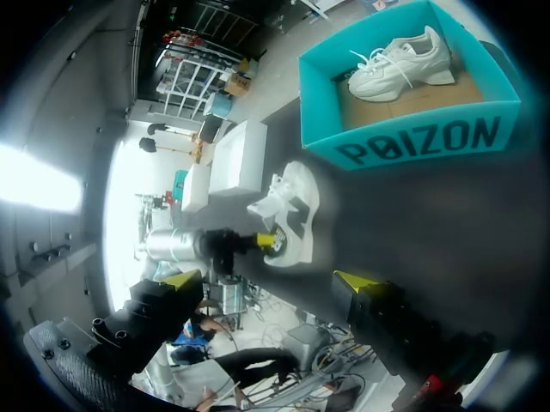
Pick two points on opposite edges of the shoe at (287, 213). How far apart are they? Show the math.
Real size ≈ 24.8 cm
Edge pixels: (275, 175), (303, 262)
Size in the image = √((303 − 275)² + (262 − 175)²) = 91 px
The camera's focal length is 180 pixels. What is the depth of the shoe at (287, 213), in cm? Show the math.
Distance = focal length × real size / size in the image = 180 × 24.8 / 91 = 49.1 cm
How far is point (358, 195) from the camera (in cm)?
37.4
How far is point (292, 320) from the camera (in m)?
1.463
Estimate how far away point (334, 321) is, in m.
0.370
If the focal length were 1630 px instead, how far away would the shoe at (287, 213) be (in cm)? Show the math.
Distance = focal length × real size / size in the image = 1630 × 24.8 / 91 = 444.2 cm
